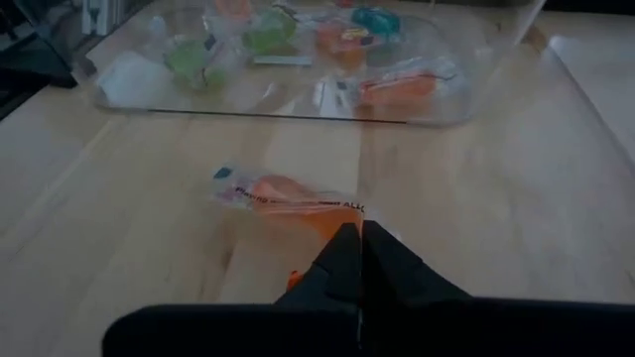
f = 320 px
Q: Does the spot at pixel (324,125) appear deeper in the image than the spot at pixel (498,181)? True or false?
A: True
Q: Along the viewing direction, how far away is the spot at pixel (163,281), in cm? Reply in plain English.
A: The estimated depth of the spot at pixel (163,281) from the camera is 12cm.
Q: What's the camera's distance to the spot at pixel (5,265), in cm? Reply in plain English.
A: The camera is separated from the spot at pixel (5,265) by 12cm.
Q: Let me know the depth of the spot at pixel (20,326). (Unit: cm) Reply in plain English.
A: From the lens, the spot at pixel (20,326) is about 11cm away.
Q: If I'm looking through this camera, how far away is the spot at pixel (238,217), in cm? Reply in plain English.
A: The spot at pixel (238,217) appears at a camera distance of 14cm.
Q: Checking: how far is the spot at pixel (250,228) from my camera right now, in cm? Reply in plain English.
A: From the viewpoint of this photo, the spot at pixel (250,228) is 13cm away.
